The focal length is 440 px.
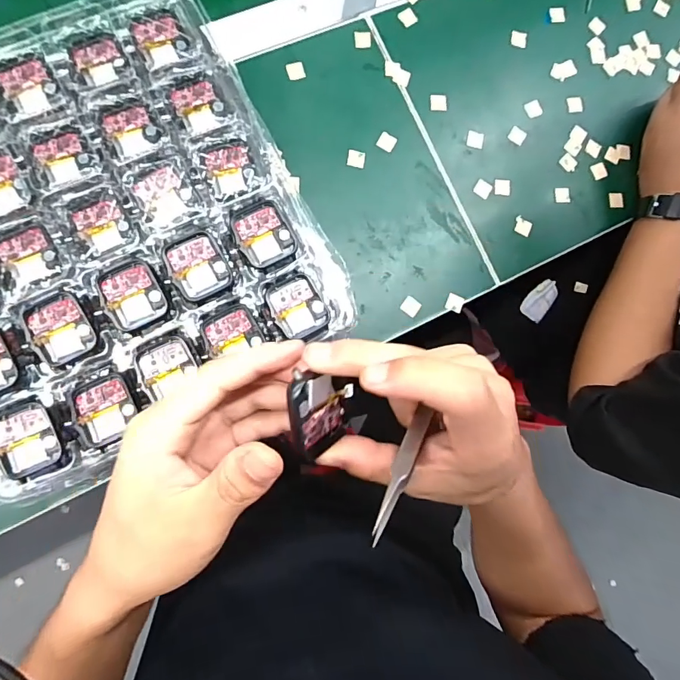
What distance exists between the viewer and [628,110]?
474 millimetres

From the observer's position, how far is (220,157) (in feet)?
1.041

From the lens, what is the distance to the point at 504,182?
0.442 metres

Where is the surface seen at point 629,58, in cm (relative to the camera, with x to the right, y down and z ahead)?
(31.7, -30.8, 47.7)

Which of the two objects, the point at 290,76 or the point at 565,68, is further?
the point at 565,68

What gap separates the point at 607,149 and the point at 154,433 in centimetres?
52.1

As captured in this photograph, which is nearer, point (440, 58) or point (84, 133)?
point (84, 133)

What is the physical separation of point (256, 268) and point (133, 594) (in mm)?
203

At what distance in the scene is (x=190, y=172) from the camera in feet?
1.025

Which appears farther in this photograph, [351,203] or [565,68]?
[565,68]

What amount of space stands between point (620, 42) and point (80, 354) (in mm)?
616

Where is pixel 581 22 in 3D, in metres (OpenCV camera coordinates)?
(0.261, -0.344, 0.472)

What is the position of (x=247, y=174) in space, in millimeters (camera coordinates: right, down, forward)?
(-67, -120, 316)

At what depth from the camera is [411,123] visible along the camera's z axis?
43.3 cm

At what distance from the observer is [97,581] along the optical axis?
0.207 metres

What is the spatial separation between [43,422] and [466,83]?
483 mm

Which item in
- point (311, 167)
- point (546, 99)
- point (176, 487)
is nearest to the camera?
point (176, 487)

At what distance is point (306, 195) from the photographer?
1.345ft

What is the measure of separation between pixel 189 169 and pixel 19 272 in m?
0.133

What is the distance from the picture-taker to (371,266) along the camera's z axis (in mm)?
417

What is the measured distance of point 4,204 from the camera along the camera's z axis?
29.6 centimetres

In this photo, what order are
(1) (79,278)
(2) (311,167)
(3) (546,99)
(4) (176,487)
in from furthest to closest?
1. (3) (546,99)
2. (2) (311,167)
3. (1) (79,278)
4. (4) (176,487)

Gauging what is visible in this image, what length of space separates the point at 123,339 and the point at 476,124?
0.392 meters
